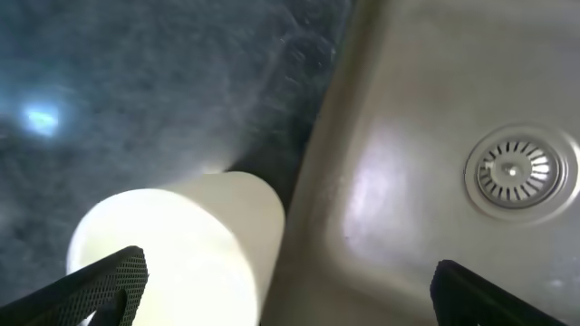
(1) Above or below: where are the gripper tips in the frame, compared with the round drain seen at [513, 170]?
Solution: below
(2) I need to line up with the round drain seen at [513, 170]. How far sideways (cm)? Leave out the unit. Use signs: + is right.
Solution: 12.0
